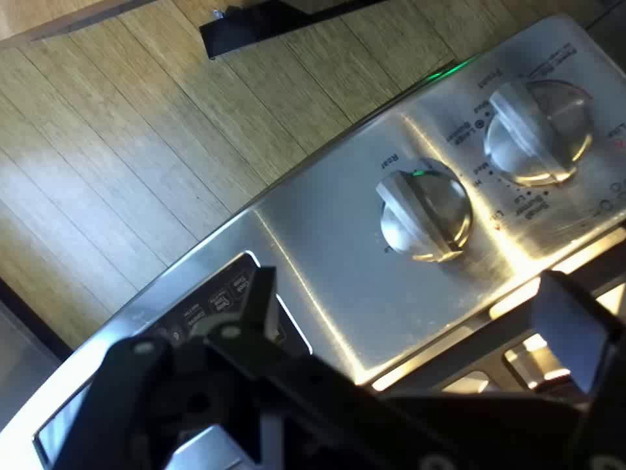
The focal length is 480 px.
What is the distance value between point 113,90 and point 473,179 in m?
1.31

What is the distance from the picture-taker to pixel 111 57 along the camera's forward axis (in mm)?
1301

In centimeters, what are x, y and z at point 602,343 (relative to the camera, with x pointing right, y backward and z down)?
(7.5, -12.3, 2.8)

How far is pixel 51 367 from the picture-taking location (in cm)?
167.8

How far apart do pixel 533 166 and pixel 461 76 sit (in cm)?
5.6

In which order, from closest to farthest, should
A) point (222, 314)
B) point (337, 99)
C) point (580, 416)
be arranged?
point (580, 416) → point (222, 314) → point (337, 99)

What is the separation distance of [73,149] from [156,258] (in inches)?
15.66

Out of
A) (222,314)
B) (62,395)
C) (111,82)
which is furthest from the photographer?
(111,82)

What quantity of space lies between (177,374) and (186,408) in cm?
1.0

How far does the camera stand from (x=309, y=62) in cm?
116.8

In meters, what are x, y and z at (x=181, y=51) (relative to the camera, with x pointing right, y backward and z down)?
(-0.342, -1.248, -0.478)

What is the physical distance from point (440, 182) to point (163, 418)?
184 mm

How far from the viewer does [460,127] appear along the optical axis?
24.0 centimetres

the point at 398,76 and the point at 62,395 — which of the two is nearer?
the point at 62,395

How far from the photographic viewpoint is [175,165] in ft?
4.45

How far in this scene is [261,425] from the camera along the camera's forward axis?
0.322 feet

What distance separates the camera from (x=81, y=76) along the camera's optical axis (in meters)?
1.34

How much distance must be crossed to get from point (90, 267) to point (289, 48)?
935 millimetres

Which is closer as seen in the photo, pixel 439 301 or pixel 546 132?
pixel 546 132

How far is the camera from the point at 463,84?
23.5 cm

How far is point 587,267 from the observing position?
253 mm

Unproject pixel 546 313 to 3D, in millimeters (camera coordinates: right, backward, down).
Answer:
(74, -151, 25)

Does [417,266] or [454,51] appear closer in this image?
[417,266]
